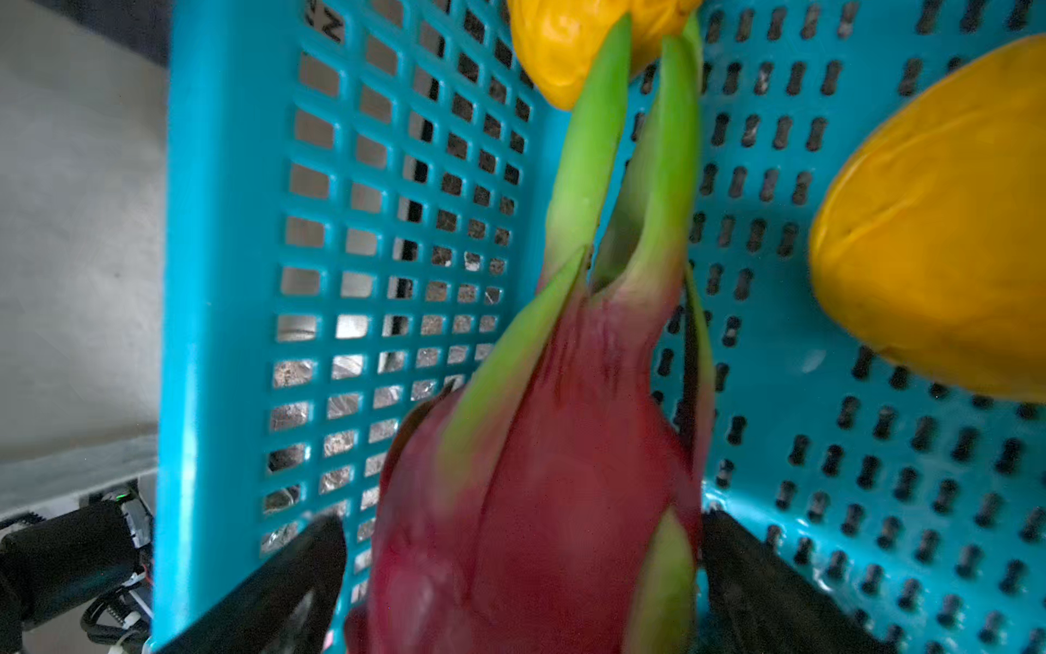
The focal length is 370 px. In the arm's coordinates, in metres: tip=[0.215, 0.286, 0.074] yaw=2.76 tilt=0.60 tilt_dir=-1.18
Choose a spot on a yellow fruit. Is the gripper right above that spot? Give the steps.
Yellow fruit: at (928, 235)
Going straight down, the gripper lands at: (518, 532)
Gap right in the image ≈ 0.079 m
Gap up in the image ≈ 0.067 m
Image right, in the arm's axes = (cos(yaw), sin(yaw)) = (cos(2.76), sin(2.76)) = (-0.928, 0.372)
Image up, in the arm's axes = (-sin(yaw), cos(yaw)) = (-0.372, -0.928)
Move = gap right × image right + gap up × image up = 0.079 × (-0.928, 0.372) + 0.067 × (-0.372, -0.928) = (-0.098, -0.033) m
Goal = tip + move = (0.215, 0.286) + (-0.098, -0.033) = (0.117, 0.253) m
Length of the move = √((-0.098)² + (-0.033)²) = 0.103 m
Lined up (within 0.02 m)? 0.103 ≥ 0.02, so no
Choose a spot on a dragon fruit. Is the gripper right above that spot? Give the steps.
Dragon fruit: at (535, 541)
Going straight down, the gripper lands at: (518, 532)
Gap right in the image ≈ 0.013 m
Gap up in the image ≈ 0.013 m (measured in the arm's xy plane; from this camera angle, the point appears below the landing spot)
Image right, in the arm's axes = (cos(yaw), sin(yaw)) = (cos(2.76), sin(2.76)) = (-0.928, 0.372)
Image up, in the arm's axes = (-sin(yaw), cos(yaw)) = (-0.372, -0.928)
Move = gap right × image right + gap up × image up = 0.013 × (-0.928, 0.372) + 0.013 × (-0.372, -0.928) = (-0.017, -0.007) m
Goal = tip + move = (0.215, 0.286) + (-0.017, -0.007) = (0.198, 0.279) m
Length of the move = √((-0.017)² + (-0.007)²) = 0.018 m
Lined up (within 0.02 m)? 0.018 < 0.02, so yes
